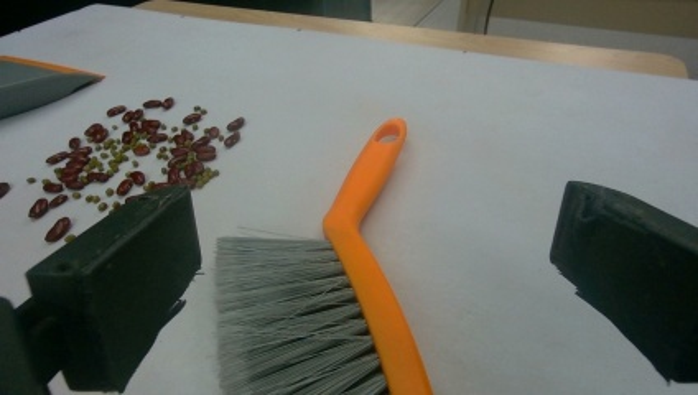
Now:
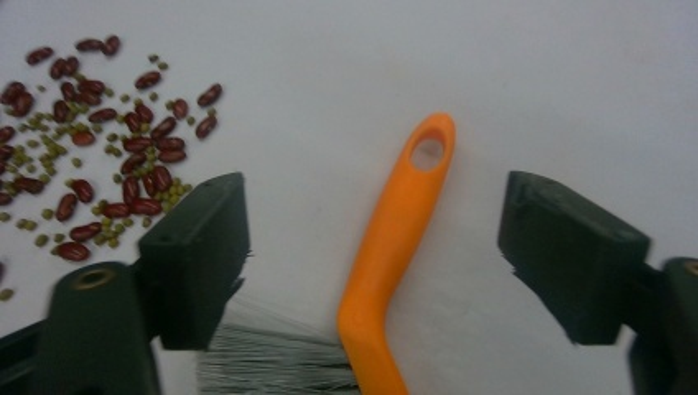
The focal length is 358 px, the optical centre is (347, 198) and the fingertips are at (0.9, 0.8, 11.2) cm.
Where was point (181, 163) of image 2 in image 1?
[212, 161]
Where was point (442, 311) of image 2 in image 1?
[404, 231]
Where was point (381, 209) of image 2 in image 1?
[356, 166]
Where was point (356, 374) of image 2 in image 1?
[339, 251]
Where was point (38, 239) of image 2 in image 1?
[100, 205]
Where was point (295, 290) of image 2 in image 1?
[293, 223]
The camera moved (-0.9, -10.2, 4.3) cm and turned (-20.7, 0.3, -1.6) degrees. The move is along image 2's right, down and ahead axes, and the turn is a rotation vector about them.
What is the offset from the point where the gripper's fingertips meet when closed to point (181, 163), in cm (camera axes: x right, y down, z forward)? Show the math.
Same point in image 1: (212, 161)
Lens distortion: small
Corrected for the turn = (212, 161) rotated by (20.7, -0.3, 1.6) degrees = (197, 14)
Parallax in y = 14 - 163 = -149 px
Pixels from centre = 14 - 198 = -184 px
Depth = (focal length * move down - pixels from centre * move ahead) / parallax = (358 * (-10.2) - (-184) * 4.3) / (-149) = (-3651.6 - (-791.2)) / (-149) = -2860.4 / (-149) = 19.2 cm
Right of the camera = (x - centre x) * depth / focal length = (181 - 347) * 19.2 / 358 = -8.9 cm
Down from the camera = (y - centre y) * depth / focal length = (163 - 198) * 19.2 / 358 = -1.9 cm
Offset = (right, down, depth) - fingertips = (-8.9, -1.9, 19.2) - (0.9, 0.8, 11.2) = (-9.8, -2.7, 8.0) cm
If I closed now, would that point be between the fingertips? no
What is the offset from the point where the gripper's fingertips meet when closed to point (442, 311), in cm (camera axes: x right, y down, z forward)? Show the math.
Same point in image 1: (404, 231)
Lens distortion: small
Corrected for the turn = (404, 231) rotated by (20.7, -0.3, 1.6) degrees = (405, 101)
Parallax in y = 101 - 311 = -210 px
Pixels from centre = 101 - 198 = -97 px
Depth = (focal length * move down - pixels from centre * move ahead) / parallax = (358 * (-10.2) - (-97) * 4.3) / (-210) = (-3651.6 - (-417.1)) / (-210) = -3234.5 / (-210) = 15.4 cm
Right of the camera = (x - centre x) * depth / focal length = (442 - 347) * 15.4 / 358 = 4.1 cm
Down from the camera = (y - centre y) * depth / focal length = (311 - 198) * 15.4 / 358 = 4.9 cm
Offset = (right, down, depth) - fingertips = (4.1, 4.9, 15.4) - (0.9, 0.8, 11.2) = (3.2, 4.1, 4.2) cm
If I closed now, would that point be between the fingertips? no
